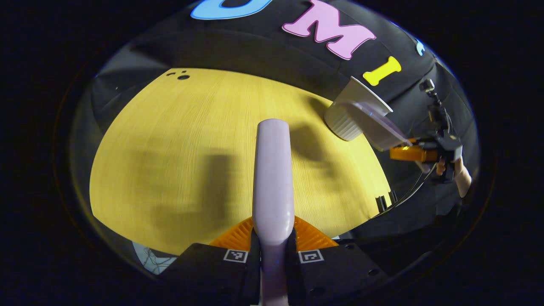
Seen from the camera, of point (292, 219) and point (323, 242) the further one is point (292, 219).
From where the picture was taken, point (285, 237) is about 0.089 metres away.
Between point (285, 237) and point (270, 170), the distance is 0.067 metres.
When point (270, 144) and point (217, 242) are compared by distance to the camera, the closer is point (217, 242).
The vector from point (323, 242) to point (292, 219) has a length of 0.035 metres.
